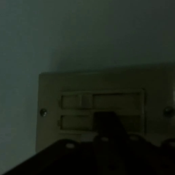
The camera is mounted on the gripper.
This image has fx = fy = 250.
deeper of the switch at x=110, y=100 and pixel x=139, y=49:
pixel x=139, y=49
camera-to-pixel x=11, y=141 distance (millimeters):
261
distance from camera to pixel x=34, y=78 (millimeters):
262
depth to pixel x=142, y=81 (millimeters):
181
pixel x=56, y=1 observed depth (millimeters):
266
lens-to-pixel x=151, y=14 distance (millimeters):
233
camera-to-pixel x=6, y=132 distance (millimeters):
265
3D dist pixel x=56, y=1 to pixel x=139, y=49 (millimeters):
104
